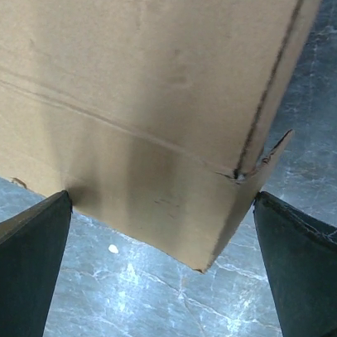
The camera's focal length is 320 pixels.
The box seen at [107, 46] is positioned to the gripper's left.
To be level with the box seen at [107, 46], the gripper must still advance 0.5 inches.
